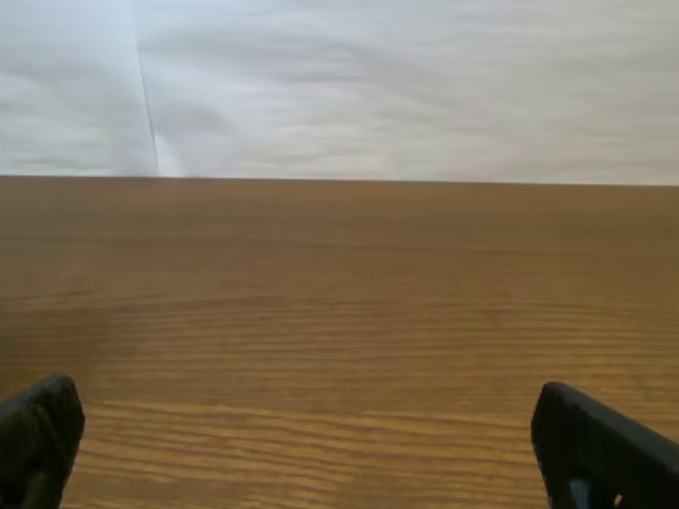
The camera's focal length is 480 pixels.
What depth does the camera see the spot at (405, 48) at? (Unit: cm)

approx. 55.0 cm

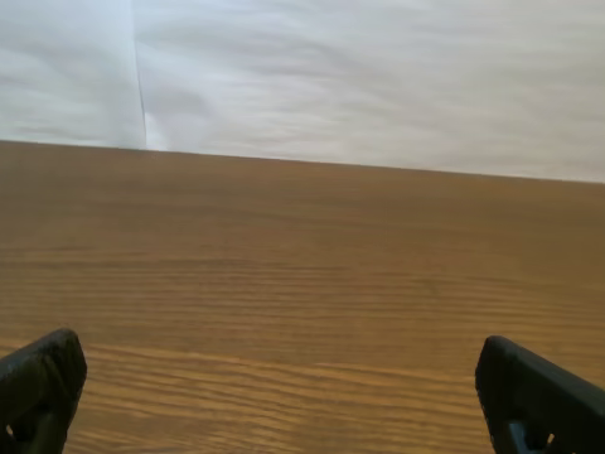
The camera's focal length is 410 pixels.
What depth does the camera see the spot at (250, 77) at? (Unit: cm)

approx. 57.0 cm

